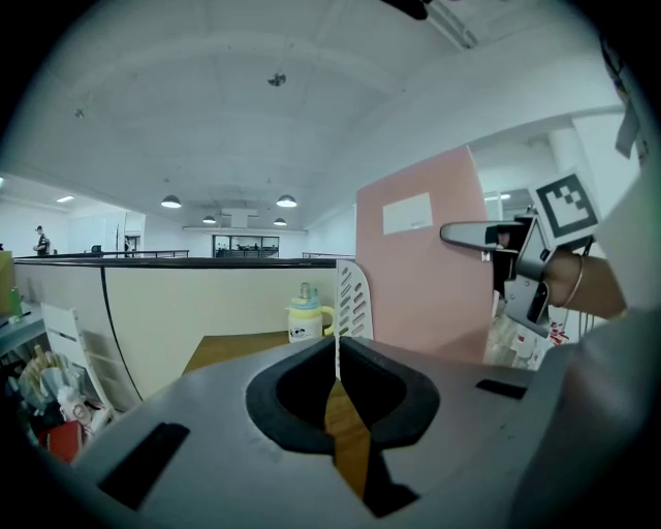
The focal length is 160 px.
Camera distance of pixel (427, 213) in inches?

Approx. 8.2 in.

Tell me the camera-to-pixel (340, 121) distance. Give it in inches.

Approx. 92.8 in.

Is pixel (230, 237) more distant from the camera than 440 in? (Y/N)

N.

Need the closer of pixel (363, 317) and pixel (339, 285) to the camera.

Pixel (363, 317).

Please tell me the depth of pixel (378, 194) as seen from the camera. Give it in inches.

Approx. 11.2 in.

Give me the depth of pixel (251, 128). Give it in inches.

Approx. 90.7 in.

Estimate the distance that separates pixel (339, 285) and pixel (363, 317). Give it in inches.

Approx. 3.5 in.

